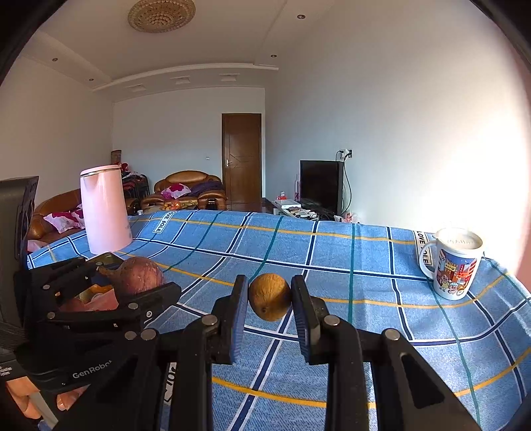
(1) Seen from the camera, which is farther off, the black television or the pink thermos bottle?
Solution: black television
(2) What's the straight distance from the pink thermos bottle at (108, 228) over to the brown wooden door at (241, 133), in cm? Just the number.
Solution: 431.1
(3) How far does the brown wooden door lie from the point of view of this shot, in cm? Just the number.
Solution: 414.3
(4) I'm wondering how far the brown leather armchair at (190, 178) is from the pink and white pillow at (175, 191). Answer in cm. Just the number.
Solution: 51.5
